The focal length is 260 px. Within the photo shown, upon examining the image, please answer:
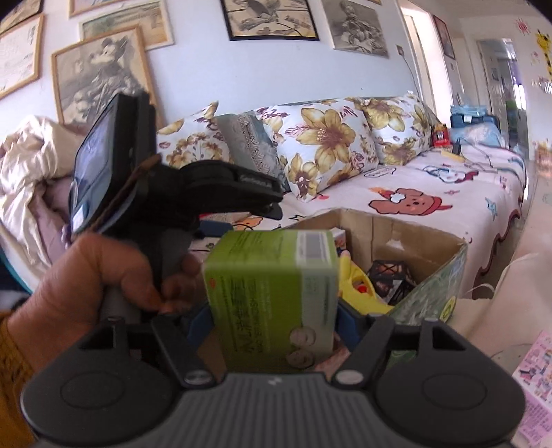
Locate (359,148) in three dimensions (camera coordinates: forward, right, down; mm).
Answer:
(968, 347, -382)

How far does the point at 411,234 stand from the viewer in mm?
278

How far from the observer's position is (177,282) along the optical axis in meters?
0.156

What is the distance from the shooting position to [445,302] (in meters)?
0.207

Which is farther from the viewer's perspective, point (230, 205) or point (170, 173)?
point (230, 205)

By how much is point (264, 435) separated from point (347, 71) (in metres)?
1.649

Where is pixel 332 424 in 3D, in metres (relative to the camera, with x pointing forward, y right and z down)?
(0.042, 0.012, 0.037)

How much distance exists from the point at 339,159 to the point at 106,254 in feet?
2.982

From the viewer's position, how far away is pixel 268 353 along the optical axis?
0.121 meters

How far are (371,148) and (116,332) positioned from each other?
3.768ft

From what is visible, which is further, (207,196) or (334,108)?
(334,108)

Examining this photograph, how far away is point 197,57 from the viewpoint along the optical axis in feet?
2.791

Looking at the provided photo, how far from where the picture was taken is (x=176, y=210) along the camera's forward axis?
15.6 centimetres

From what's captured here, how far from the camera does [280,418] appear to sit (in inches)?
1.73

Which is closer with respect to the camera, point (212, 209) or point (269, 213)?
point (212, 209)

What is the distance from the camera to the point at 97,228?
0.123 meters

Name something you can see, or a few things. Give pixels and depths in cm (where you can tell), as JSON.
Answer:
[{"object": "green box", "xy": [276, 296], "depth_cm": 10.8}, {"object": "yellow toy", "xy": [358, 292]}]

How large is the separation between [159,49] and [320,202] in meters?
0.915
